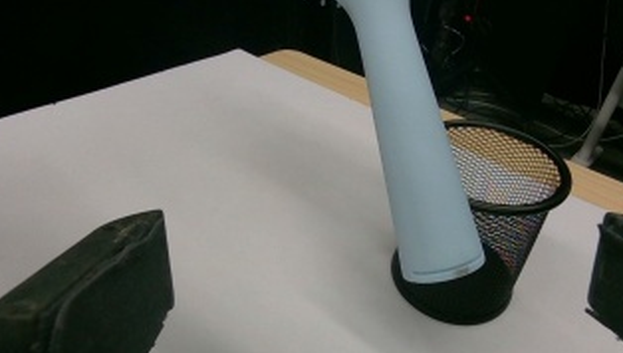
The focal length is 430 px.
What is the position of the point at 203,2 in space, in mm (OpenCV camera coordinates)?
(-243, -393, 1016)

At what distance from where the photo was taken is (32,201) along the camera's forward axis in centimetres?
34.5

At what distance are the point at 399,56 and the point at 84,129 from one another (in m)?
0.37

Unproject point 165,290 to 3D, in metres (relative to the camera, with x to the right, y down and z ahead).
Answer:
(-0.027, 0.022, 0.082)

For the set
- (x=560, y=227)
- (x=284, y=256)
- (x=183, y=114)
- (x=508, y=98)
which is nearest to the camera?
(x=284, y=256)

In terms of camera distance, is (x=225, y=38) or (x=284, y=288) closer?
(x=284, y=288)

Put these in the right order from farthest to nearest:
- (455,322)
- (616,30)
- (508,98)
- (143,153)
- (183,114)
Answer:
(508,98), (616,30), (183,114), (143,153), (455,322)

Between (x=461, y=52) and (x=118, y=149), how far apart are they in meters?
1.79

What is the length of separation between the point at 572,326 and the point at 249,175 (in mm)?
268

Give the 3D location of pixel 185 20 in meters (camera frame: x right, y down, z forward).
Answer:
(-0.277, -0.345, 0.996)

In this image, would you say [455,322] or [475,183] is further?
[475,183]

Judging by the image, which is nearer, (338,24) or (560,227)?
(560,227)

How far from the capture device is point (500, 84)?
5.504ft

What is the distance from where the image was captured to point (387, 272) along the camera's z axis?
293 mm

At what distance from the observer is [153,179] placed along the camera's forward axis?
372mm

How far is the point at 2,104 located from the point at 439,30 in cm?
156.1

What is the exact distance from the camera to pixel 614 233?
0.07 metres

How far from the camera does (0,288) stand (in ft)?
0.91

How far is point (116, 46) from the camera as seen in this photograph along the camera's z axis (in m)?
0.89

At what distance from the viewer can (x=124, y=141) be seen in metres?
0.42

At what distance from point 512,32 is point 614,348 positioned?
1.57m

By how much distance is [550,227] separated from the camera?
333 millimetres

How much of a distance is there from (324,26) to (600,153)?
114.0cm
